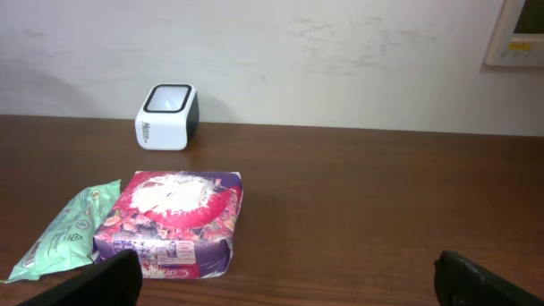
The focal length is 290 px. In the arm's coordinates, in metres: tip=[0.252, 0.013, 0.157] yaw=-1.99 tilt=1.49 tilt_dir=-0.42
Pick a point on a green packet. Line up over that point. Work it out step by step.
Green packet: pixel (58, 253)
Spot straight below the gripper: below the image
Gap right in the image ~ -0.213 m
Gap up in the image ~ 0.127 m
Image right, in the arm's axes = (cos(yaw), sin(yaw)) = (cos(-1.99), sin(-1.99)) = (-0.407, -0.913)
Image up, in the arm's axes = (-sin(yaw), cos(yaw)) = (0.913, -0.407)
Move = gap right * image right + gap up * image up = -0.213 * (-0.407, -0.913) + 0.127 * (0.913, -0.407) = (0.203, 0.143) m
Goal = tip + move = (0.252, 0.013) + (0.203, 0.143) = (0.455, 0.156) m
Length of the move = sqrt(0.203**2 + 0.143**2) = 0.248 m
Lined up before moving (within 0.02 m)? 0.248 >= 0.02, so no
